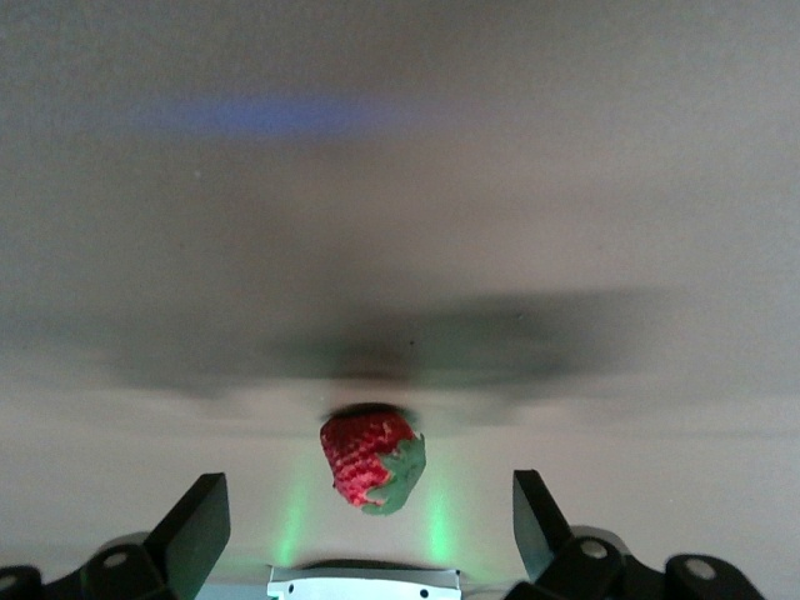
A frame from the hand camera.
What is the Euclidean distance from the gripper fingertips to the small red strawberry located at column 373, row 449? 0.8 inches
